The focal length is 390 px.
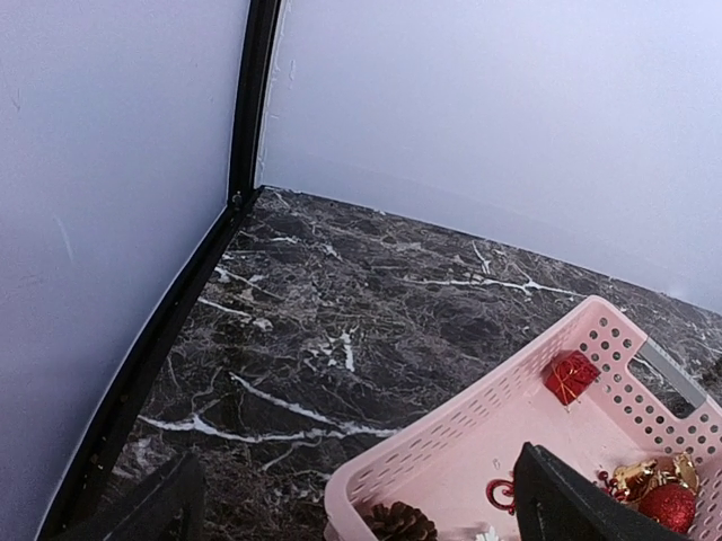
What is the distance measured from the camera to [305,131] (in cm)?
48.1

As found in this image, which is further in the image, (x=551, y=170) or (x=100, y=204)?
(x=551, y=170)

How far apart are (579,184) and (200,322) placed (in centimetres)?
51.8

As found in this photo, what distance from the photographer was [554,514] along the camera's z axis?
0.067m

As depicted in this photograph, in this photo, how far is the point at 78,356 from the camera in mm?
210

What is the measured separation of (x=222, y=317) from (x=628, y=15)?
59.8 cm

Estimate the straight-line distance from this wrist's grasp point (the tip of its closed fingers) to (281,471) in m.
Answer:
0.141

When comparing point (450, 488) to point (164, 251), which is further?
point (164, 251)

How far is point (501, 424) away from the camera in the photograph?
26.5cm

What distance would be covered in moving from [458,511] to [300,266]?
0.840 ft

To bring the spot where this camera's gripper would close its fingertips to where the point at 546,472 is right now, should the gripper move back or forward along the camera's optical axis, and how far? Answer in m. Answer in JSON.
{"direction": "back", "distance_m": 0.019}

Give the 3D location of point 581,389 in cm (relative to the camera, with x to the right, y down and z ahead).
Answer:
(19.3, 9.9, 27.5)

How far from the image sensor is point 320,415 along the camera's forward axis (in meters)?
0.247

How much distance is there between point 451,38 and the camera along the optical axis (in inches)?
15.63

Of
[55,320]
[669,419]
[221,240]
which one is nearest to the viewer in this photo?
[55,320]

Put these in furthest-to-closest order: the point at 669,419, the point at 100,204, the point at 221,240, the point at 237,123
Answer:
the point at 237,123 > the point at 221,240 > the point at 669,419 > the point at 100,204

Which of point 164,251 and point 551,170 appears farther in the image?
point 551,170

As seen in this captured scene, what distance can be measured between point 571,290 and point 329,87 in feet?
1.339

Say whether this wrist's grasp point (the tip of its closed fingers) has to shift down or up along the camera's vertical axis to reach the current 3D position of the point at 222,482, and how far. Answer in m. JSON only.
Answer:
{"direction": "down", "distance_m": 0.069}

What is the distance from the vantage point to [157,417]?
0.214m

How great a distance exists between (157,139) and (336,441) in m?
0.261

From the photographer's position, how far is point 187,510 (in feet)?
0.258

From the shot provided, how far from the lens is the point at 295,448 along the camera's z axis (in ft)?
0.734

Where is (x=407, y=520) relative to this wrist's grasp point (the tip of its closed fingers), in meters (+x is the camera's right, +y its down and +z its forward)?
(0.027, 0.077, 0.082)

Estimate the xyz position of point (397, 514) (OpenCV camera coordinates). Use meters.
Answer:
(0.025, 0.130, 0.178)

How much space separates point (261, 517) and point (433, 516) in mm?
102

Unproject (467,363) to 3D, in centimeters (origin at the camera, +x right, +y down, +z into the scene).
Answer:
(9.9, 7.8, 31.6)
